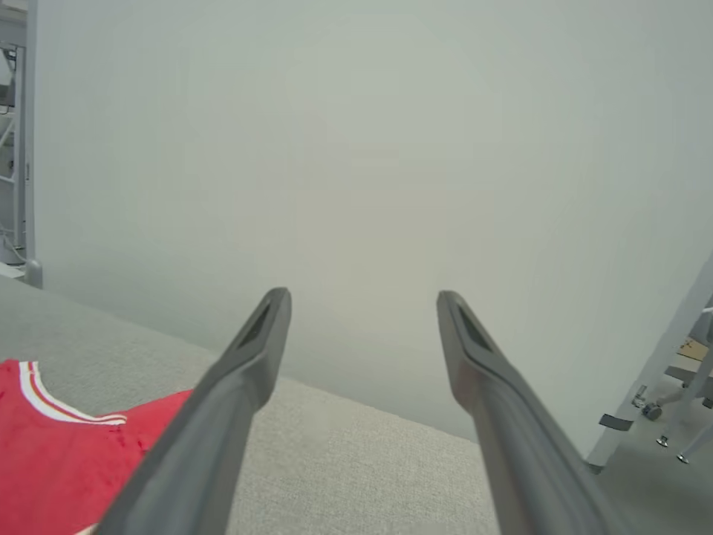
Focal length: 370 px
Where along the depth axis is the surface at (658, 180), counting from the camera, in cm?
It's roughly 46.0 cm from the lens.
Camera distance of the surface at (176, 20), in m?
About 0.565 m from the camera.
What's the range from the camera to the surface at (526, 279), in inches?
21.1 in.
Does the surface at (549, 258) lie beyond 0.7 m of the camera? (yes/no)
No.
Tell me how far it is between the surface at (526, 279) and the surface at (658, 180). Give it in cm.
Roughly 20.3 cm.
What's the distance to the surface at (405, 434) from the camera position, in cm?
Close to 44.7 cm.
